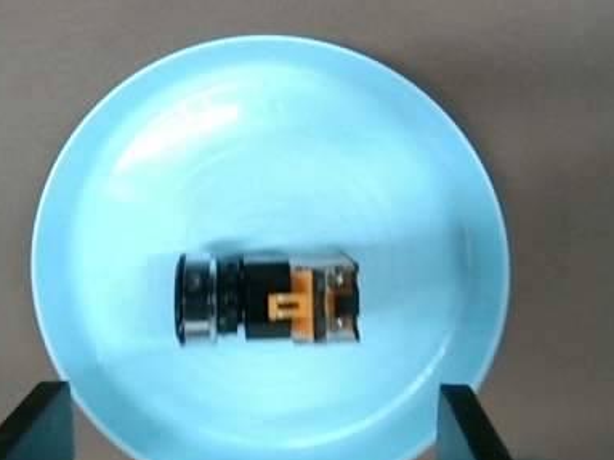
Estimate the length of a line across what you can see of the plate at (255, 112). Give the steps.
True span ~ 18.6 cm
Edges: (123, 450), (413, 85)
Span in pixels = sqrt((413 - 123)**2 + (450 - 85)**2) = 466 px
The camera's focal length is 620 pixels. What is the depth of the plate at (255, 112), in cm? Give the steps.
Depth = focal length * true span / span in pixels = 620 * 18.6 / 466 = 24.7 cm
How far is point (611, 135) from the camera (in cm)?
24.6
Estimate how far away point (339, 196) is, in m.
0.25
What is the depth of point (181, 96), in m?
0.24
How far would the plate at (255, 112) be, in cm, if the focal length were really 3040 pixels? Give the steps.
Depth = focal length * true span / span in pixels = 3040 * 18.6 / 466 = 121.3 cm
